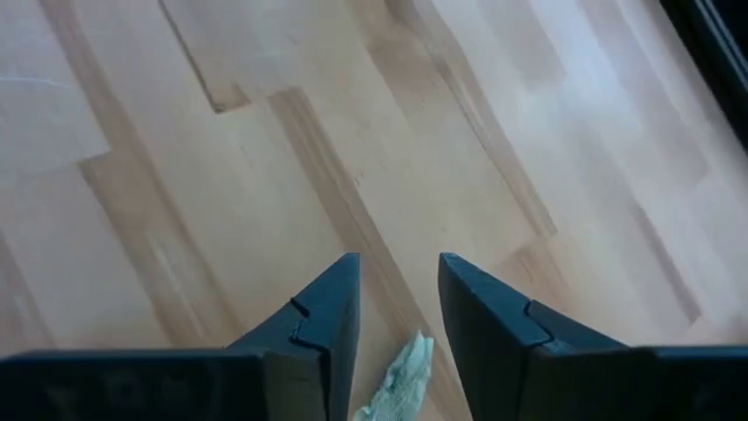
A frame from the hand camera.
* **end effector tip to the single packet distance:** 0.080 metres
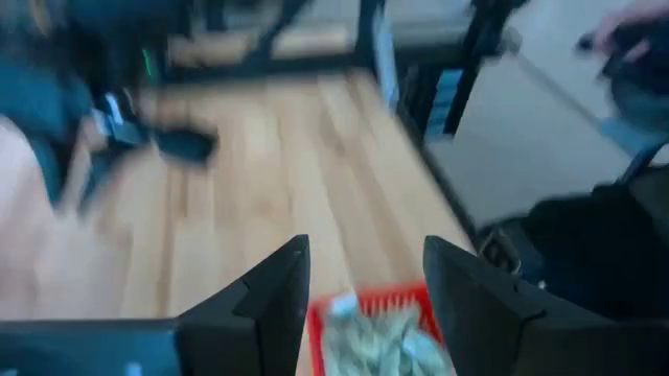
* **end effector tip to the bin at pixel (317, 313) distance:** 0.193 metres
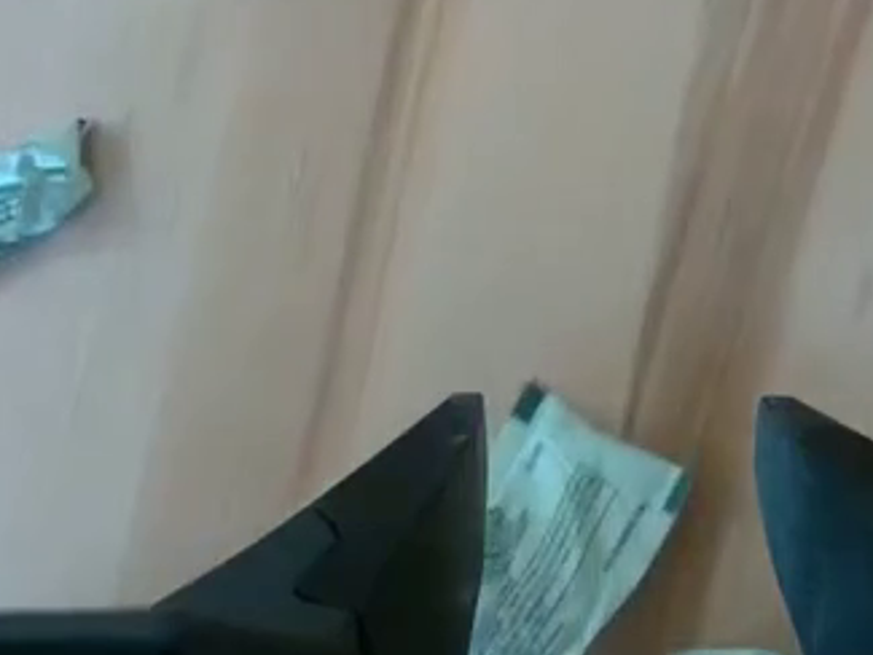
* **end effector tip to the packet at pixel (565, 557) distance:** 0.041 metres
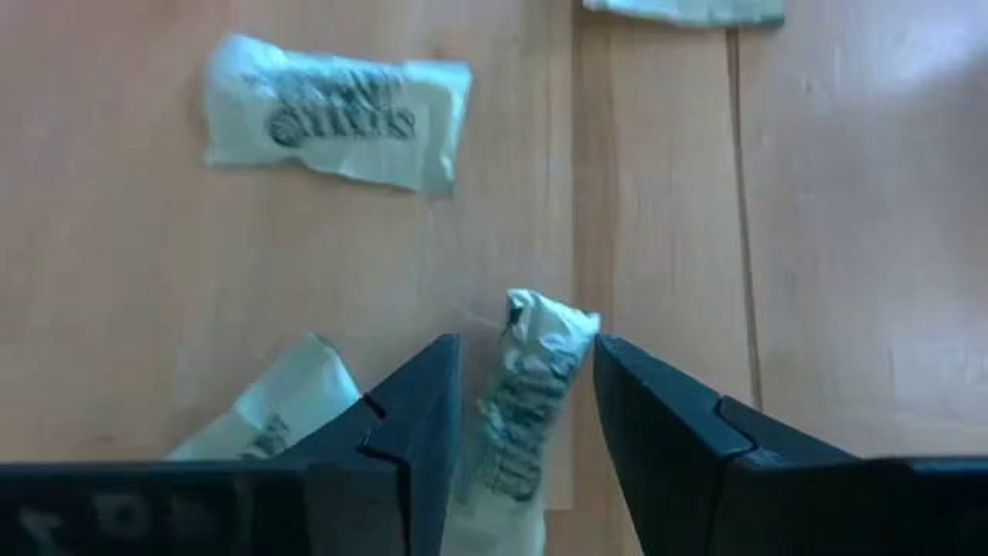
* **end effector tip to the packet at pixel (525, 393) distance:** 0.011 metres
